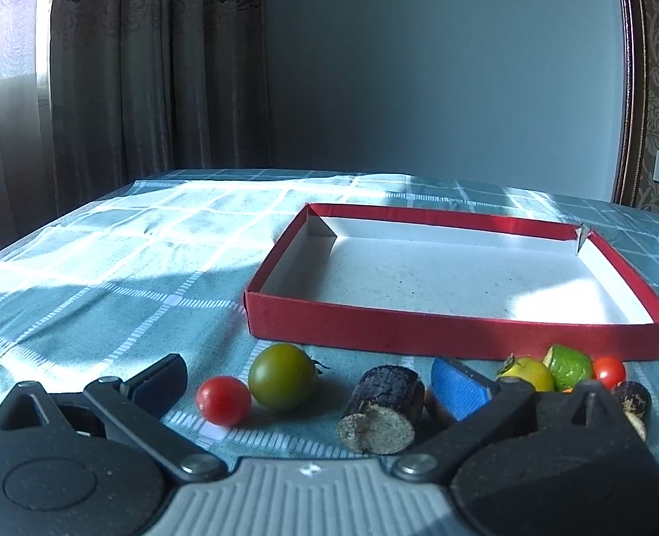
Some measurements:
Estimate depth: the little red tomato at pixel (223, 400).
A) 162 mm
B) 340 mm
A
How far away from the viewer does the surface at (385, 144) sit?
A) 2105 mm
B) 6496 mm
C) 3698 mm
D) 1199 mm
D
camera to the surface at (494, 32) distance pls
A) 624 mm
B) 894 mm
B
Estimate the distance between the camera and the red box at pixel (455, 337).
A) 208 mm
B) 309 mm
A
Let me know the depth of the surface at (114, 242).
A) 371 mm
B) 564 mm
A
